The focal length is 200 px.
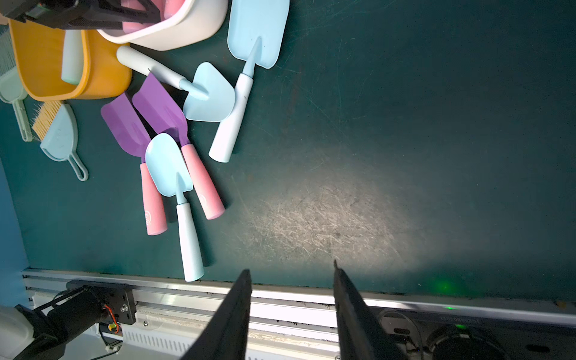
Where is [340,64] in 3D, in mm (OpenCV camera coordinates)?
(57, -106, 217)

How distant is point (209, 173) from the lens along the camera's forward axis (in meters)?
0.29

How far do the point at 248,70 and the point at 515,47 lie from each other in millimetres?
252

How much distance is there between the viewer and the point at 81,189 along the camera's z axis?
0.39 meters

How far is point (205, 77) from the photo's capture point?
26.5 cm

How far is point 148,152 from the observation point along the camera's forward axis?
0.30 meters

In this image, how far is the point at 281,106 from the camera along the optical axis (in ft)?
0.80

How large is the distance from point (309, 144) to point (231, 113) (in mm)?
99

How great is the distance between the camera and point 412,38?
0.639 ft

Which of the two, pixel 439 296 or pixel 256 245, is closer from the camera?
pixel 439 296

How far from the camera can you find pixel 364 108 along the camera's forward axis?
0.706 ft

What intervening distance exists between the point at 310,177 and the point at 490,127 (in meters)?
0.17

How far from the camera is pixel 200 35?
241 millimetres

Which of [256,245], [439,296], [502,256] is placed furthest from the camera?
[256,245]

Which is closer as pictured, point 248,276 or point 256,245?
point 248,276

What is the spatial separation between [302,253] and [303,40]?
0.777ft

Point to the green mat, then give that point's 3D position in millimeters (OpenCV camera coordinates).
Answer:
(405,156), at (121, -14, 209)

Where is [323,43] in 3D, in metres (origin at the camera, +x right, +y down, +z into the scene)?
(0.039, -0.129, 0.220)
